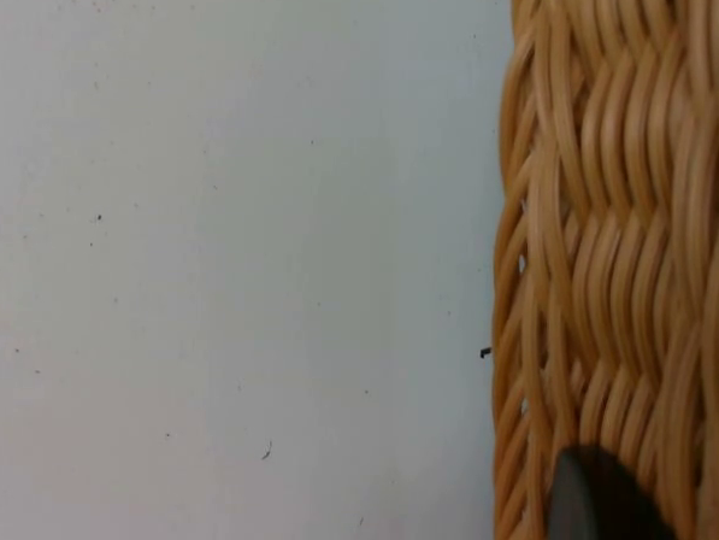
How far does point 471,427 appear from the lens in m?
0.284

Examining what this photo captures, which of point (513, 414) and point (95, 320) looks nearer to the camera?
point (513, 414)

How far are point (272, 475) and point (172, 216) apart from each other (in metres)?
0.088

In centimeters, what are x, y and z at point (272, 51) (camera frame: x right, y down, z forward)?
(-2.7, -6.7, 23.0)

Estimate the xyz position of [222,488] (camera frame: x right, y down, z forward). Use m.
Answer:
(-0.042, 0.067, 0.228)

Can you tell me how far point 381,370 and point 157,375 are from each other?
80 millimetres

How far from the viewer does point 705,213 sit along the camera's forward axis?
0.095m

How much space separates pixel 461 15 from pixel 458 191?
0.207 ft

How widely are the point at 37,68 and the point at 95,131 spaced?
0.021 meters

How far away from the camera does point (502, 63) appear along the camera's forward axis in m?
0.283

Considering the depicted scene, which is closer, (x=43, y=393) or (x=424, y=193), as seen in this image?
(x=43, y=393)

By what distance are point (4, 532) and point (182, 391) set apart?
5.8cm

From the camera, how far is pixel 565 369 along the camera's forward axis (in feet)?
0.400

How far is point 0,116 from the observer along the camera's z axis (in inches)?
7.46

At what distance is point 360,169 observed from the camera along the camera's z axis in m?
0.250

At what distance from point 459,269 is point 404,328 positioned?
0.033 m

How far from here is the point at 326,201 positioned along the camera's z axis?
0.243 m

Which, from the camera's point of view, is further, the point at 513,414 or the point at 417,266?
the point at 417,266

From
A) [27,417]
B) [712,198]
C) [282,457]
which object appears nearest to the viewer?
[712,198]

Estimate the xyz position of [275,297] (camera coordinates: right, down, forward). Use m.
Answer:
(-0.027, 0.009, 0.234)

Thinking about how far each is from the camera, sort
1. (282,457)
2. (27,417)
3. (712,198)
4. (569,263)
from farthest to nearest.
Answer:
1. (282,457)
2. (27,417)
3. (569,263)
4. (712,198)

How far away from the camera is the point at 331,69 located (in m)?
0.242

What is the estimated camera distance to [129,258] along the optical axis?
0.209m
